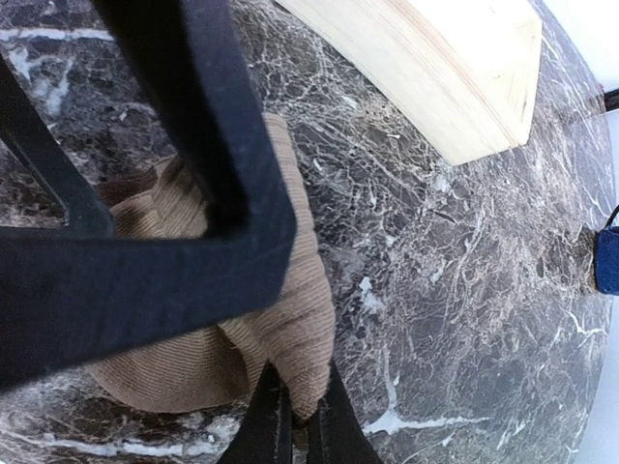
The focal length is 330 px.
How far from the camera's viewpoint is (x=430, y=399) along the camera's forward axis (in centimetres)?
16.0

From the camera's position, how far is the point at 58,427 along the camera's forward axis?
3.52 inches

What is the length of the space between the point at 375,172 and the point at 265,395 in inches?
4.78

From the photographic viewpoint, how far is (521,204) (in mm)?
212

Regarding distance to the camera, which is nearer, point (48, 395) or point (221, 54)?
point (221, 54)

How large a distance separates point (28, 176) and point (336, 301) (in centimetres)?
13.7

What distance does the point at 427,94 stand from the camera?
0.475 feet

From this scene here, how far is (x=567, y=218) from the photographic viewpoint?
0.252m

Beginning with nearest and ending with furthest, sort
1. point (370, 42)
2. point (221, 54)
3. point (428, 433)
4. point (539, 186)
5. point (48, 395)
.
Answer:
point (221, 54)
point (48, 395)
point (370, 42)
point (428, 433)
point (539, 186)

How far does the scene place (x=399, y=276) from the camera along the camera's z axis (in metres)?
0.156

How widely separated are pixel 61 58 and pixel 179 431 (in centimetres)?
16.1

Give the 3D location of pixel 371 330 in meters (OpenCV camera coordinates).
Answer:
(0.033, 0.045, 0.147)

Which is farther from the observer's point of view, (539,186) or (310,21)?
(539,186)

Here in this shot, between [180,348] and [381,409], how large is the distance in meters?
0.105

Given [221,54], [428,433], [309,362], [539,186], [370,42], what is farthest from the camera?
[539,186]

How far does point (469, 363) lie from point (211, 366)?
0.513 feet

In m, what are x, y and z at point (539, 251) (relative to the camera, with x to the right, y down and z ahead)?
(0.193, 0.015, 0.219)

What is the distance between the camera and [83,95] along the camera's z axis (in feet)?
0.345

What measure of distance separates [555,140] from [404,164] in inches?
9.15

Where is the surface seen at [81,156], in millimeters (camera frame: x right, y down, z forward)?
(-82, -29, 104)

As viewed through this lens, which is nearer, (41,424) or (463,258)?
(41,424)

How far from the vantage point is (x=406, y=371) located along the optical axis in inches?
6.07

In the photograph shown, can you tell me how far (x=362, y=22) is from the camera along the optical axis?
0.130 m
